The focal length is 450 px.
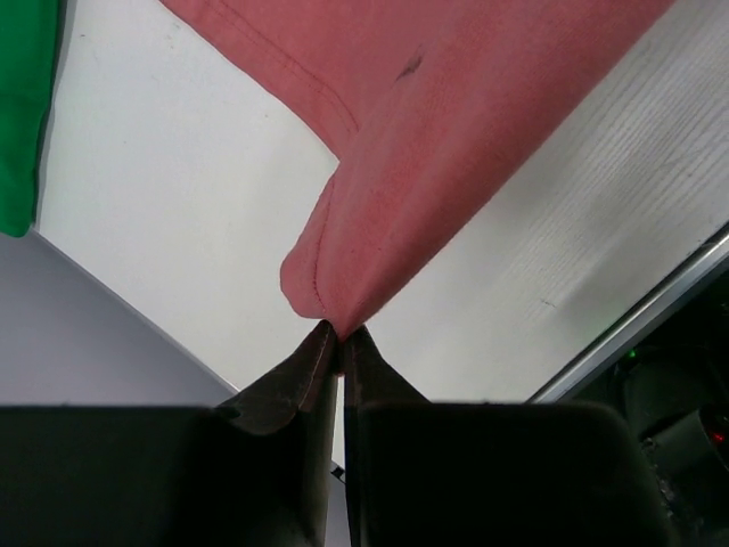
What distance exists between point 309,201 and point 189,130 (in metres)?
0.098

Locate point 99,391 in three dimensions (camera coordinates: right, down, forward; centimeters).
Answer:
(-23.1, 9.8, 39.1)

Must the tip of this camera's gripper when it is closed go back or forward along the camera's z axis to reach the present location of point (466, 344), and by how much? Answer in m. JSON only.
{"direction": "forward", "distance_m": 0.139}

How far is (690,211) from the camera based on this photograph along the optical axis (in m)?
0.213

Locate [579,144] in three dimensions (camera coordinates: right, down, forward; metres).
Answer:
(0.109, -0.068, 0.219)

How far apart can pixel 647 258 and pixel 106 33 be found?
36.1cm

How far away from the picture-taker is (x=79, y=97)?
32.6cm

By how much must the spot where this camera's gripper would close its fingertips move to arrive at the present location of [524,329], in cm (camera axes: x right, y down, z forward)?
(10.5, 1.3, 12.0)

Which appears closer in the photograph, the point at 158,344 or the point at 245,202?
the point at 245,202

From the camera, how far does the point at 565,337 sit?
262 millimetres

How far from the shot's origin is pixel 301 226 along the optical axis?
299mm

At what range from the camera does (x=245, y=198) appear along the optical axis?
30.7cm

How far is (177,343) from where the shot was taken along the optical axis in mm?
397

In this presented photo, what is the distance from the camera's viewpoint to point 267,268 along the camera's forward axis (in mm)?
325

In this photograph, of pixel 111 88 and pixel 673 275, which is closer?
pixel 673 275

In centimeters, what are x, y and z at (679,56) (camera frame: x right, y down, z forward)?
(13.9, -9.8, 19.2)

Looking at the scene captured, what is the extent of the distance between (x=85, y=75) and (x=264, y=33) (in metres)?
0.155

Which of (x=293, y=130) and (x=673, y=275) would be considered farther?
(x=293, y=130)

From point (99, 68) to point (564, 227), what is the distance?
32.4cm

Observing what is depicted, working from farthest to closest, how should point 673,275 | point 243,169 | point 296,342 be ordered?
point 243,169, point 673,275, point 296,342

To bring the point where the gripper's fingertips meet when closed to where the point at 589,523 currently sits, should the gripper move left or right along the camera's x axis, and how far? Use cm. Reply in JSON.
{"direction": "right", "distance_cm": 2.1}

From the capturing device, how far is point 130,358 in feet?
1.392

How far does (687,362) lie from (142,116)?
36.6 centimetres

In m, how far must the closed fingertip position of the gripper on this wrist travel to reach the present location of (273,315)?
0.200

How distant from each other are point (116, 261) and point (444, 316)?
0.285 meters

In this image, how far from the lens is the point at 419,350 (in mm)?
304

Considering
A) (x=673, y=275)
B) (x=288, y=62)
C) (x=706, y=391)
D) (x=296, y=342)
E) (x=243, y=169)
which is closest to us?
(x=296, y=342)
